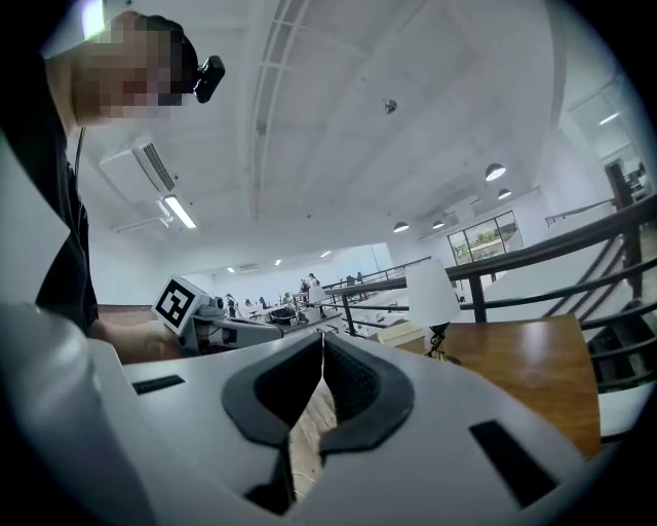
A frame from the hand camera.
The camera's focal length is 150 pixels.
[INFO] the spot at pixel column 223, row 192 or the spot at pixel column 265, row 143 nearer camera: spot at pixel column 265, row 143
[INFO] farthest of the spot at pixel column 247, row 343 and the spot at pixel column 411, row 137: spot at pixel column 411, row 137
[INFO] the spot at pixel column 202, row 217 vs the spot at pixel column 324, row 120 farther: spot at pixel column 202, row 217
